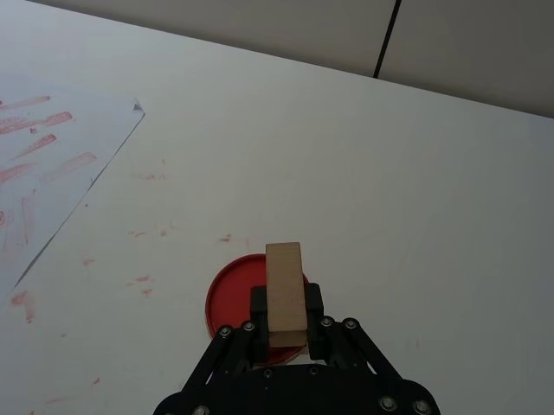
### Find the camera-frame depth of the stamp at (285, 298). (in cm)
15.9 cm.

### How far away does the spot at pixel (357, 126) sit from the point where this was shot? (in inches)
11.3 in.

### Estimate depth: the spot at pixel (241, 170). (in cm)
26.6 cm.

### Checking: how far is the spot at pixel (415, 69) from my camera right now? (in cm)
31.3 cm.

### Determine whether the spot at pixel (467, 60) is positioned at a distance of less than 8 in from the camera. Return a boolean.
False

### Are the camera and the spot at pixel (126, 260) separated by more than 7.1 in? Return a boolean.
True

